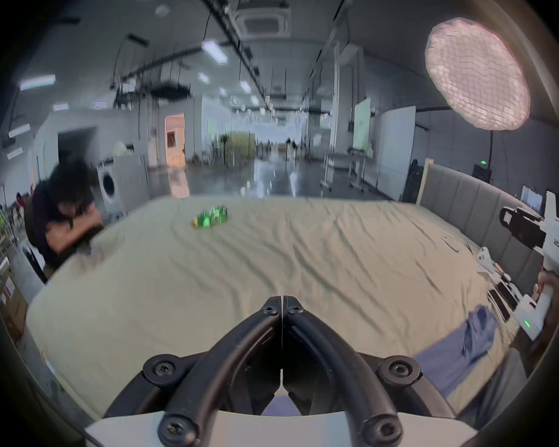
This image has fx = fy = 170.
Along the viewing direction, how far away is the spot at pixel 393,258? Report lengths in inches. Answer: Seen from the camera, the spot at pixel 393,258 lies at a depth of 19.4 in.
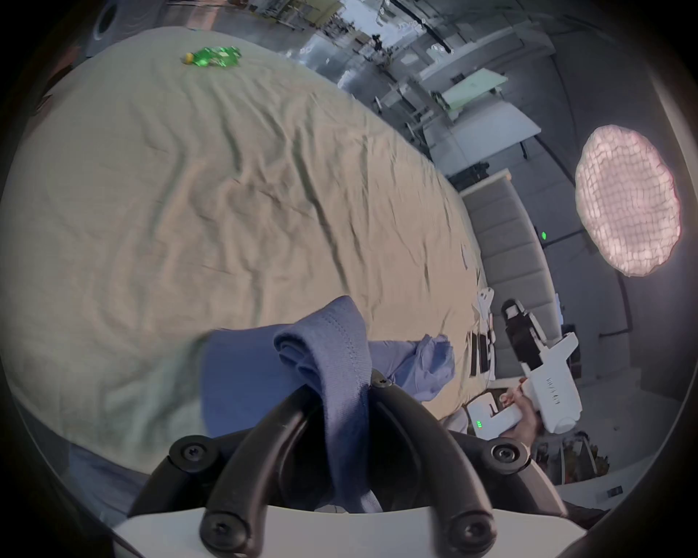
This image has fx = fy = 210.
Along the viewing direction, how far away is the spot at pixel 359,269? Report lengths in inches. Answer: Seen from the camera, the spot at pixel 359,269 lies at a depth of 14.0 in.
